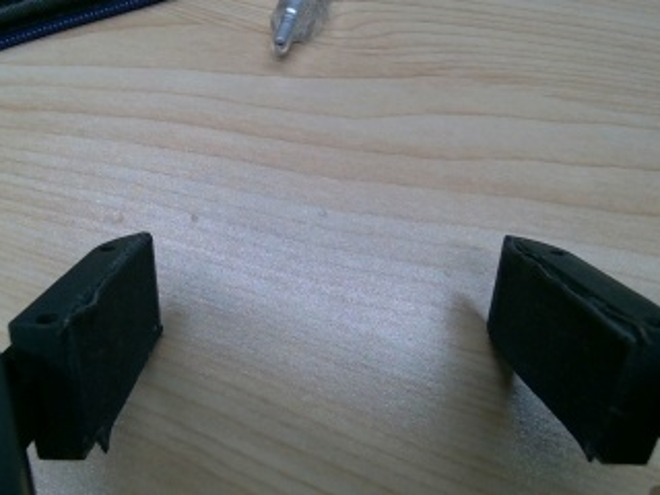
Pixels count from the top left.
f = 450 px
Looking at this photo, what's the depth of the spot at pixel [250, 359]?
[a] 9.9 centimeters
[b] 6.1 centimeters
a

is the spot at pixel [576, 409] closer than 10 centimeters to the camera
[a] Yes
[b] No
a

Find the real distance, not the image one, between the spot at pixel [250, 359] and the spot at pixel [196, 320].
1.6 centimeters

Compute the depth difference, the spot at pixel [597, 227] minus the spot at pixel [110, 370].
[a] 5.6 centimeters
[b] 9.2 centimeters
a

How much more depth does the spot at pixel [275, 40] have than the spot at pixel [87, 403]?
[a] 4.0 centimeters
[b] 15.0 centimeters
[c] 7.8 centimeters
c

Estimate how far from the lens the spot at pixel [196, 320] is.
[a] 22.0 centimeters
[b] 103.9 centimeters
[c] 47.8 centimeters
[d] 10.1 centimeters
d

